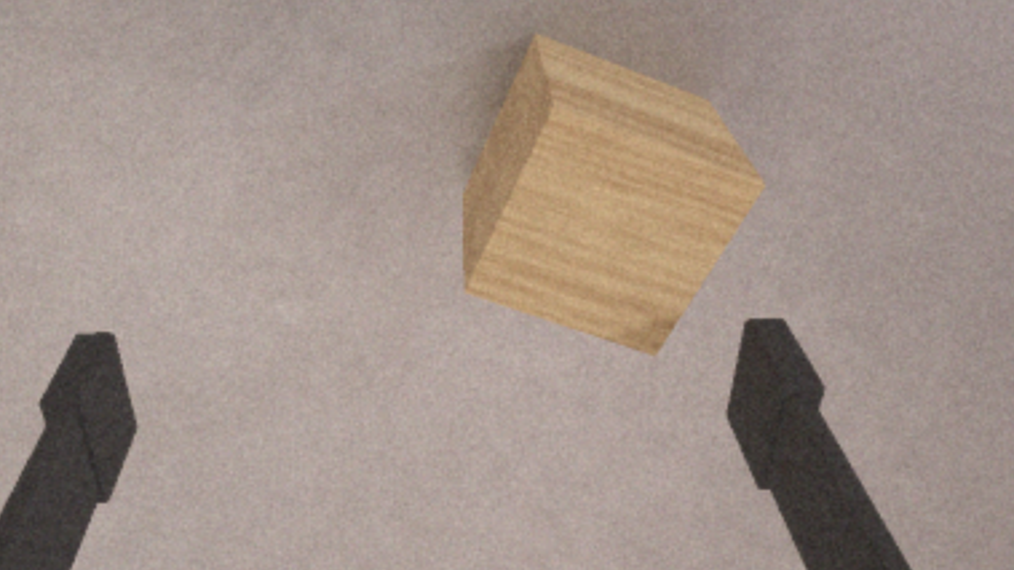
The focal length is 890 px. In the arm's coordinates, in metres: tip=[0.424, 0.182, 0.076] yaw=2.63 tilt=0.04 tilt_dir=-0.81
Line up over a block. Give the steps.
Block: at (600, 199)
Going straight down, the gripper lands at: (435, 242)
Gap right in the picture ≈ 0.029 m
Gap up in the picture ≈ 0.030 m
Picture right, in the arm's axes = (cos(yaw), sin(yaw)) = (cos(2.63), sin(2.63)) = (-0.872, 0.490)
Picture up, in the arm's axes = (-sin(yaw), cos(yaw)) = (-0.490, -0.872)
Move = gap right × picture right + gap up × picture up = 0.029 × (-0.872, 0.490) + 0.030 × (-0.490, -0.872) = (-0.040, -0.012) m
Target = tip + move = (0.424, 0.182) + (-0.040, -0.012) = (0.384, 0.170) m
Length of the move = √((-0.040)² + (-0.012)²) = 0.042 m
Lined up before moving (within 0.02 m)? 0.042 ≥ 0.02, so no
